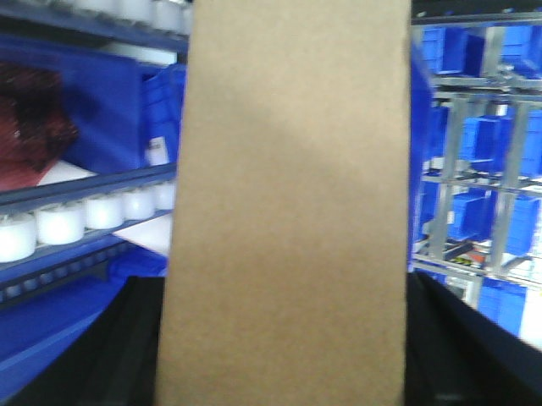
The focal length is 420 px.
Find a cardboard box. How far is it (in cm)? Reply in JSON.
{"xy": [288, 204], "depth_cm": 9.0}
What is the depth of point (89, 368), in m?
0.075
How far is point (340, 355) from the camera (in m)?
0.086
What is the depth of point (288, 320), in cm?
8.7
